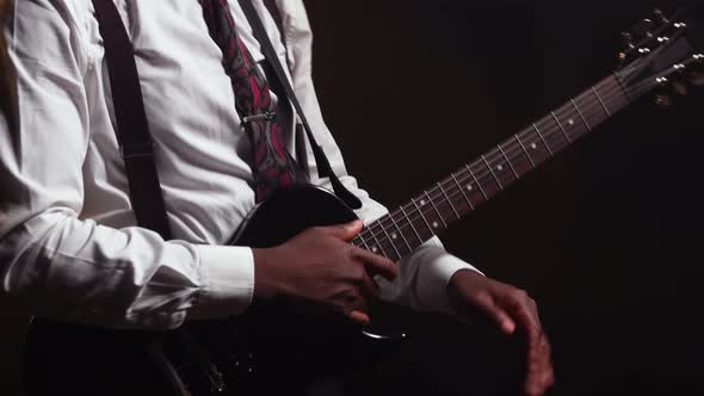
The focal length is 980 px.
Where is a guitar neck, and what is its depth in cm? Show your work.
Location: (491, 173)
Edges: (369, 249), (622, 87)
Apparent span = sqrt((622 - 369)^2 + (249 - 87)^2) = 300 px
Actual span: about 37.0 cm
Depth = focal length * actual span / apparent span = 980 * 37.0 / 300 = 120.9 cm
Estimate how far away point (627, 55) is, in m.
1.295
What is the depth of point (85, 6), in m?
1.041
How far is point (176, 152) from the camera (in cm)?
110.0
